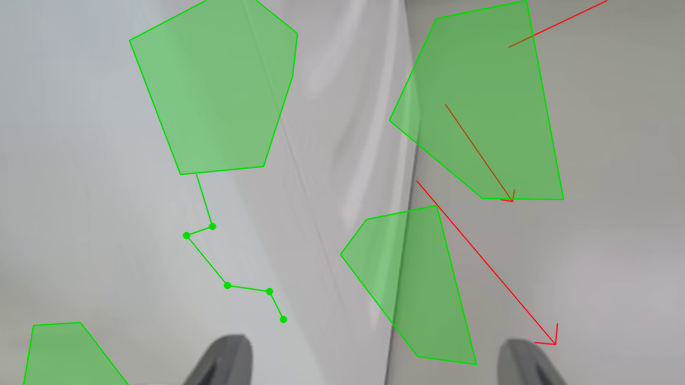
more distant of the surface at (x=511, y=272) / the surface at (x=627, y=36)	surface at (x=627, y=36)
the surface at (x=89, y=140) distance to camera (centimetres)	23.7
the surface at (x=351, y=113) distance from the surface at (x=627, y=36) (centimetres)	51.0
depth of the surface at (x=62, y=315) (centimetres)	32.3
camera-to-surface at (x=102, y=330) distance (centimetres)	32.8
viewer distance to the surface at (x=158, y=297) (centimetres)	29.8
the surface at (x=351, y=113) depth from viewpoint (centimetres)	39.6
